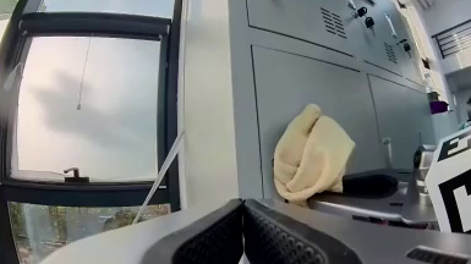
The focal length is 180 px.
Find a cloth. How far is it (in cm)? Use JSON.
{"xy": [311, 150], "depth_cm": 18.0}
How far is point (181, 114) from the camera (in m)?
0.65
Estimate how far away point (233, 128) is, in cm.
20.1
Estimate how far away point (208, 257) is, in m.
0.07
